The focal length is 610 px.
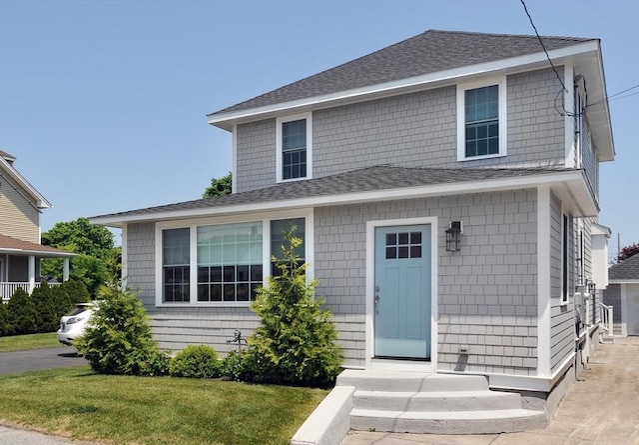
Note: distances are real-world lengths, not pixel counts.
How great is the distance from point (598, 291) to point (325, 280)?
485 inches

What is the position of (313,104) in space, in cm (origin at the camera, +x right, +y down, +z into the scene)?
(-12, -226, 1162)

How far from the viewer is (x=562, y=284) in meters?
9.17

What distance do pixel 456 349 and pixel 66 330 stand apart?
11.6 m

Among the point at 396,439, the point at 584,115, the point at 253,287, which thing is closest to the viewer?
the point at 396,439

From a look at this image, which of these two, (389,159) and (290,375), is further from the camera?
(389,159)

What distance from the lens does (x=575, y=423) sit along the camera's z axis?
739cm

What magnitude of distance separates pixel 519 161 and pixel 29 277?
20.4 meters

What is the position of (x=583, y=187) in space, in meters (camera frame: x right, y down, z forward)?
(3.45, -0.46, 7.91)

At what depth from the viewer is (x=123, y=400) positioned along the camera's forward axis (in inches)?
303

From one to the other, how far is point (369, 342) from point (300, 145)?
15.7ft

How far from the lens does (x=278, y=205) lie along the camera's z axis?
9.42 metres

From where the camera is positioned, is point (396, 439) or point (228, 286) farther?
point (228, 286)

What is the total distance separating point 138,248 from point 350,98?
15.8 ft

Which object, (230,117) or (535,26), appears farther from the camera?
(230,117)

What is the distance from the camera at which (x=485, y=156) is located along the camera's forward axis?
32.8ft

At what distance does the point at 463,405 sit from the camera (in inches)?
292

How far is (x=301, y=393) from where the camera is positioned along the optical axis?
8.20 m

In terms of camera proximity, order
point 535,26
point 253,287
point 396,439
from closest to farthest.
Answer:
point 396,439, point 535,26, point 253,287

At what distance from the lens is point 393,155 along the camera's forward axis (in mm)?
10984

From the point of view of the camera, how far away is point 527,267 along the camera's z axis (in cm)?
774

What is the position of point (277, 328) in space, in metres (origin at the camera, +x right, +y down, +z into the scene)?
(-0.61, 1.52, 8.68)

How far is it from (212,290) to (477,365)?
4711 millimetres
